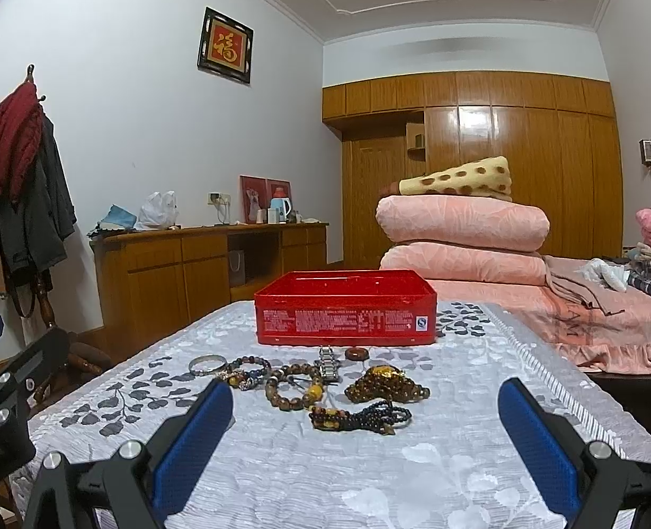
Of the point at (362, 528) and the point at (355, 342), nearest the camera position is the point at (362, 528).
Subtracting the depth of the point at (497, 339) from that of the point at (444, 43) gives 2745 millimetres.
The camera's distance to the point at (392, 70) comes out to 3493 millimetres.
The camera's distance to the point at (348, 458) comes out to 197 millimetres.
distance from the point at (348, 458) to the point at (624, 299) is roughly 1067 millimetres
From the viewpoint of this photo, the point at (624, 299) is 710 millimetres away.
